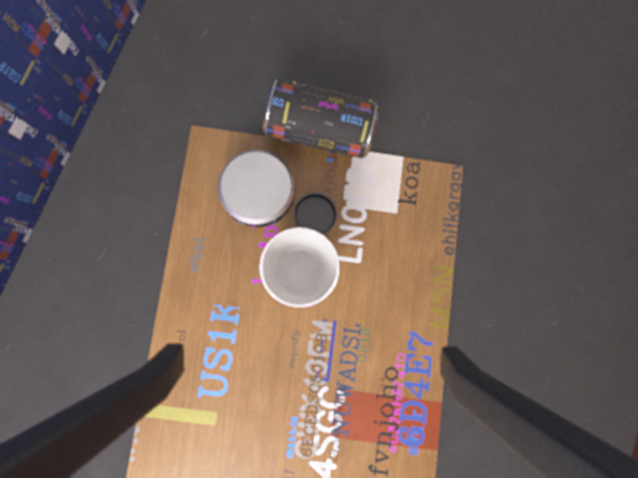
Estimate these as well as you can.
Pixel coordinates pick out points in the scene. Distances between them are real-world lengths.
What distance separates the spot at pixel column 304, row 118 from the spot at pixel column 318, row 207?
4.1 inches.

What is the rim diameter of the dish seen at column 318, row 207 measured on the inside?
1.9 inches.

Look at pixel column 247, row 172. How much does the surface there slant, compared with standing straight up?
90 deg.

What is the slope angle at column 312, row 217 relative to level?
0 deg.

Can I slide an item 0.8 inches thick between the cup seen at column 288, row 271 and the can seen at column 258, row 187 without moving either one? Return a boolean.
True

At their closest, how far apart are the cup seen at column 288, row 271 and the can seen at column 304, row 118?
4.2 inches.

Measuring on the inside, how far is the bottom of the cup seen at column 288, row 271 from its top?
2.9 inches.

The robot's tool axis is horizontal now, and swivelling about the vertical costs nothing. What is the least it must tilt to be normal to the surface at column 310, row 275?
89 deg.

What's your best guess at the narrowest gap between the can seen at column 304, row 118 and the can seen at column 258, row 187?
0.7 inches.

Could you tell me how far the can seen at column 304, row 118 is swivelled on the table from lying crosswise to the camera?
13 deg.

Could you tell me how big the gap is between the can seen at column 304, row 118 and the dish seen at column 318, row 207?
2.0 inches.

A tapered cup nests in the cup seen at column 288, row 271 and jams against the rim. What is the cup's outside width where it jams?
2.9 inches.

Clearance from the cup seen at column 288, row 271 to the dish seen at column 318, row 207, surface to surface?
0.6 inches.

